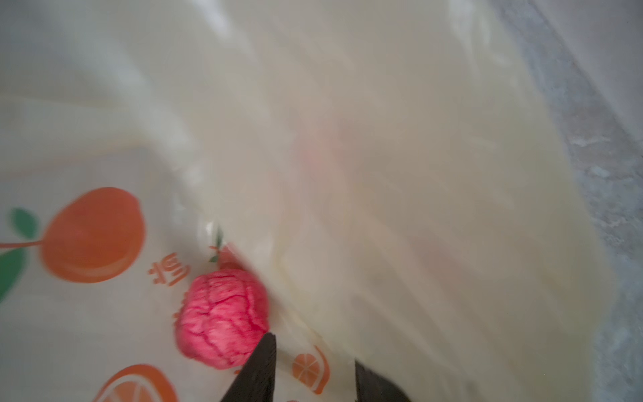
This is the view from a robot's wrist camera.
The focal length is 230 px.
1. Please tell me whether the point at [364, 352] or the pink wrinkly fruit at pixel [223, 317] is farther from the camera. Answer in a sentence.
The pink wrinkly fruit at pixel [223, 317] sits farther back.
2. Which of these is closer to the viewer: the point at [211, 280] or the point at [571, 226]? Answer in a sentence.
The point at [211, 280] is closer to the camera.
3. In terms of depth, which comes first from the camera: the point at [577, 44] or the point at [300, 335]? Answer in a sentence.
It looks like the point at [300, 335] is nearer.
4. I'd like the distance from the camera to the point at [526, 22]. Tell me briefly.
Around 328 mm.
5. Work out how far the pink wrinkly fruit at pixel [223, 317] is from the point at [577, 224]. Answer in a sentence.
The distance is about 451 mm.
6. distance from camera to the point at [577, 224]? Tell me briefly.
306 mm.
